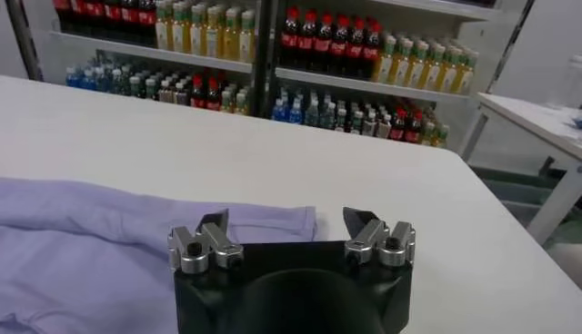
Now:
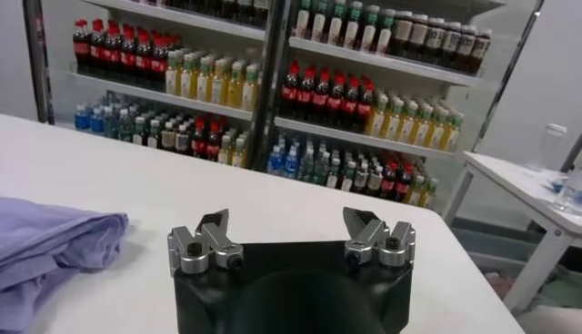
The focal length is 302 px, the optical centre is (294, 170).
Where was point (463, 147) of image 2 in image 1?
[477, 89]
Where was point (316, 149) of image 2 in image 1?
[321, 100]
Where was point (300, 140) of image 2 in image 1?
[303, 92]
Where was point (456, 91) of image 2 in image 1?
[470, 28]
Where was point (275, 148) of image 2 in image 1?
[278, 101]
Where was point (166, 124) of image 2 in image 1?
[163, 83]
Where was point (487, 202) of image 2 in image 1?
[498, 149]
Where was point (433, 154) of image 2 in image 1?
[444, 98]
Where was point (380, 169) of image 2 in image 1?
[388, 117]
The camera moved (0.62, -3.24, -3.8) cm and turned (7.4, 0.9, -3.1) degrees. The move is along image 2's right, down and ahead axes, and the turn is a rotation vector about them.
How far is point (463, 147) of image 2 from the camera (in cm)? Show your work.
Match in image 1: (477, 89)
Lens distortion: small
Without the rotation = (477, 89) rotated by (-7.4, -0.9, 3.1) degrees = (469, 140)
Parallax in y = 140 - 147 = -7 px, too small to triangulate
Estimated depth ≈ 140.1 cm
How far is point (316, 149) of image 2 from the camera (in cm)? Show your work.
Match in image 1: (321, 100)
Lens distortion: small
Without the rotation = (321, 100) rotated by (-7.4, -0.9, 3.1) degrees = (318, 142)
Parallax in y = 142 - 149 = -7 px, too small to triangulate
Estimated depth ≈ 160.1 cm
